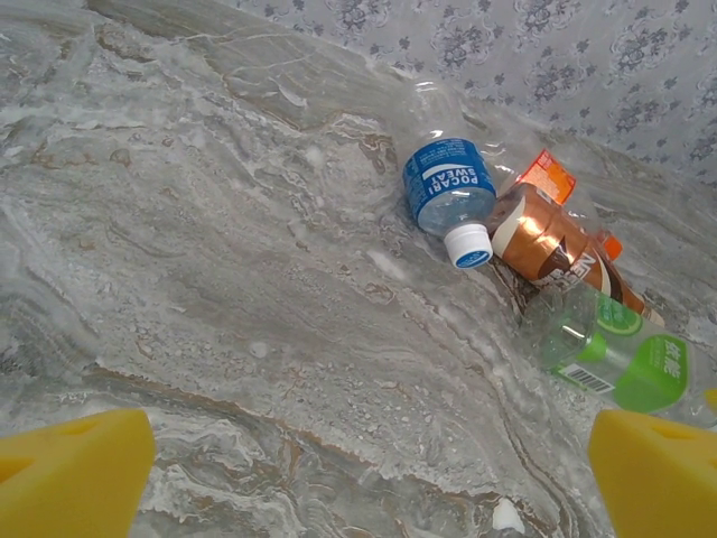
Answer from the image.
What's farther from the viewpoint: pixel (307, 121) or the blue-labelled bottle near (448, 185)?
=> Pixel (307, 121).
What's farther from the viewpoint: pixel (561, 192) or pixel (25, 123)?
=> Pixel (561, 192).
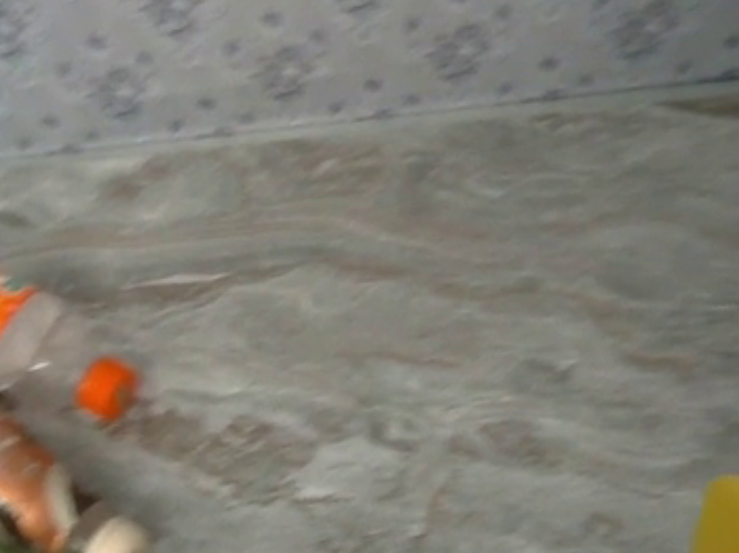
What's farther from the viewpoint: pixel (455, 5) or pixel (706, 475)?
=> Pixel (455, 5).
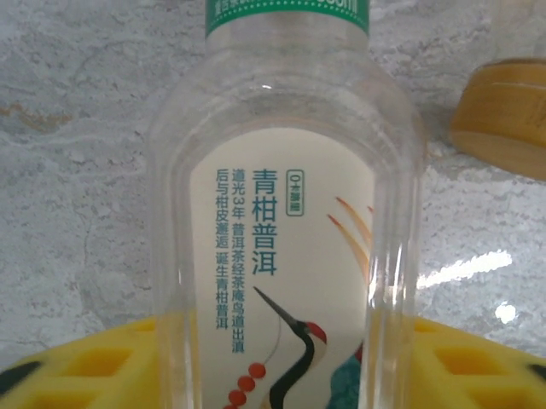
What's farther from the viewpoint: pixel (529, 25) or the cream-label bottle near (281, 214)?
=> Pixel (529, 25).
